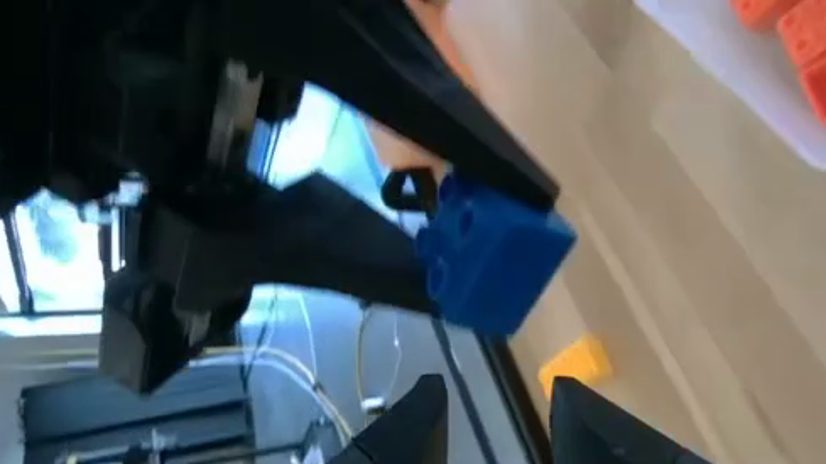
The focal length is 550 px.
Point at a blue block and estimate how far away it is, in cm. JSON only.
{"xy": [492, 243], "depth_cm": 12.4}
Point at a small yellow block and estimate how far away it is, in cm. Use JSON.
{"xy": [578, 361], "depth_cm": 45.0}
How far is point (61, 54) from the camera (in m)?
0.12
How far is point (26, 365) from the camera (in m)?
3.21
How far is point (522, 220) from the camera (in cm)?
12.5
